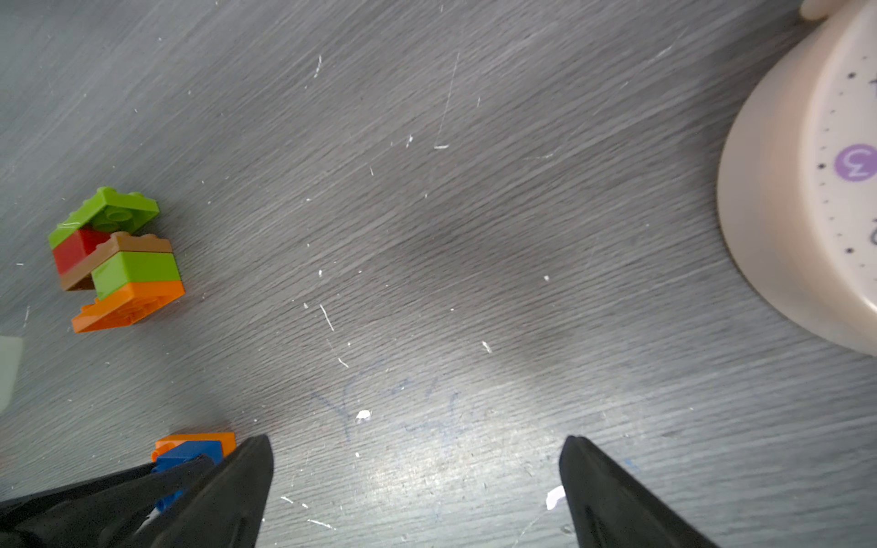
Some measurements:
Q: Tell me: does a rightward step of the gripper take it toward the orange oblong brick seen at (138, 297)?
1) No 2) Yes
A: 1
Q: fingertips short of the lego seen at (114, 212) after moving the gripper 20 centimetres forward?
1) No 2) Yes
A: 1
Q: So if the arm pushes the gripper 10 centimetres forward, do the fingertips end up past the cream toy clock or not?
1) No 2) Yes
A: 2
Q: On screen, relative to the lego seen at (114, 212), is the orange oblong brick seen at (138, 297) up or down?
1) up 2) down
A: 2
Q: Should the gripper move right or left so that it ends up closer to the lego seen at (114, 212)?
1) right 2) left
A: 2
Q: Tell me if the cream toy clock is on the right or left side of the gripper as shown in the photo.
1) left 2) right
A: 2
